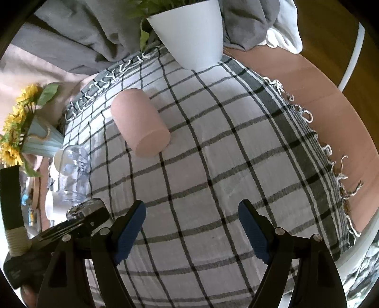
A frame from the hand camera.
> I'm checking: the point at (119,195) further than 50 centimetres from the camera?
no
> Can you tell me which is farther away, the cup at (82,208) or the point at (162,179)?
point at (162,179)
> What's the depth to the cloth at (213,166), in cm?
19.1
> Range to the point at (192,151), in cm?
20.7
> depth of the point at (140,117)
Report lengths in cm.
18.4
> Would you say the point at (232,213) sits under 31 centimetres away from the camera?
yes
